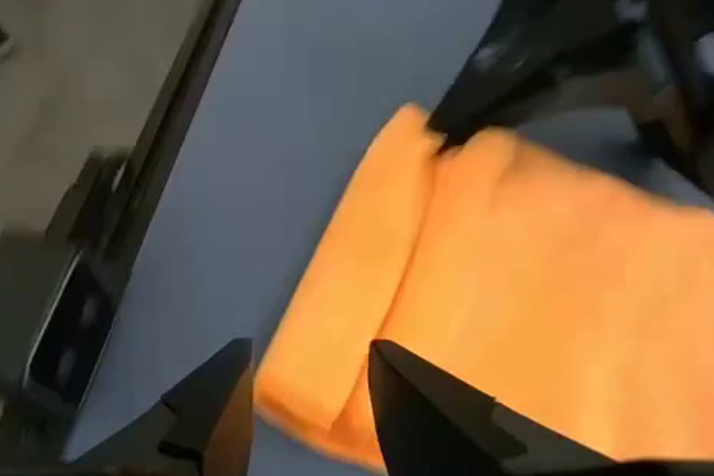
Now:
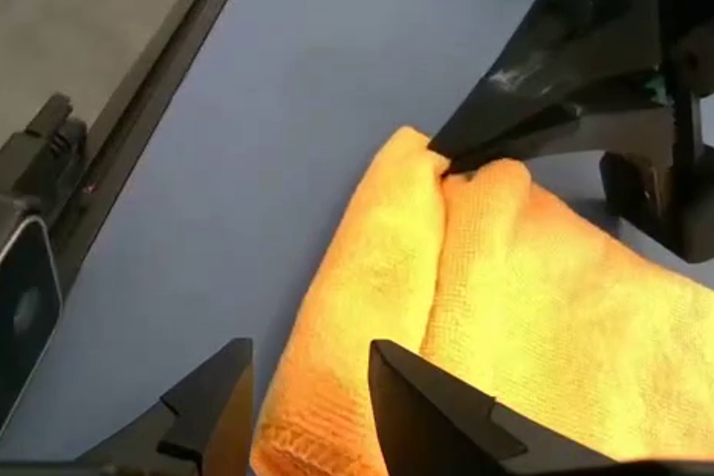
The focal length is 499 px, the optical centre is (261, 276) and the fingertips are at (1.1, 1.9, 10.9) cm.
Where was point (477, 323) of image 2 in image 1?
[451, 286]
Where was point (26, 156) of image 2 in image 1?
[76, 206]
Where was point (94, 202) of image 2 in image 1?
[140, 210]
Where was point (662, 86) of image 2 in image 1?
[649, 35]
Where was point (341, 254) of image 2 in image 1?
[334, 238]
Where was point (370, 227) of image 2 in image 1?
[361, 211]
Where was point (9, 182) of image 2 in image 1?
[66, 232]
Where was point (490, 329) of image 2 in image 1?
[464, 289]
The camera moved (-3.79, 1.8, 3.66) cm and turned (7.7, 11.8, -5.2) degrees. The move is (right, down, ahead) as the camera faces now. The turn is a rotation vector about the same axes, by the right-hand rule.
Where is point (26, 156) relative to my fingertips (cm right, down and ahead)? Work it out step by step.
In image 1: (76, 206)
Lens distortion: small
With the camera's turn undone = (76, 206) rotated by (-7.7, -11.8, 5.2) degrees = (-44, 247)
Parallax in y = 247 - 156 = 91 px
Pixels from centre = 247 - 276 = -29 px
Depth = (focal length * move down - pixels from centre * move ahead) / parallax = (499 * 1.8 - (-29) * 3.66) / 91 = (898.2 - (-106.14)) / 91 = 1004.34 / 91 = 11.0 cm
Right of the camera = (x - centre x) * depth / focal length = (26 - 261) * 11.0 / 499 = -5.2 cm
Down from the camera = (y - centre y) * depth / focal length = (156 - 276) * 11.0 / 499 = -2.6 cm
From the fingertips = (right, down, depth) - fingertips = (-5.2, -2.6, 11.0) - (1.1, 1.9, 10.9) = (-6.3, -4.5, 0.1) cm
Between the fingers? no
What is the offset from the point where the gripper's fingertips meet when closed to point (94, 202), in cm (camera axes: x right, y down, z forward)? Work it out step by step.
In image 1: (140, 210)
Lens distortion: small
With the camera's turn undone = (140, 210) rotated by (-7.7, -11.8, 5.2) degrees = (30, 259)
Parallax in x = 30 - 94 = -64 px
Pixels from centre = 30 - 261 = -231 px
Depth = (focal length * move right - pixels from centre * move ahead) / parallax = (499 * (-3.79) - (-231) * 3.66) / (-64) = (-1891.21 - (-845.46)) / (-64) = -1045.75 / (-64) = 16.3 cm
Right of the camera = (x - centre x) * depth / focal length = (94 - 261) * 16.3 / 499 = -5.5 cm
Down from the camera = (y - centre y) * depth / focal length = (202 - 276) * 16.3 / 499 = -2.4 cm
From the fingertips = (right, down, depth) - fingertips = (-5.5, -2.4, 16.3) - (1.1, 1.9, 10.9) = (-6.6, -4.3, 5.4) cm
Between the fingers? no
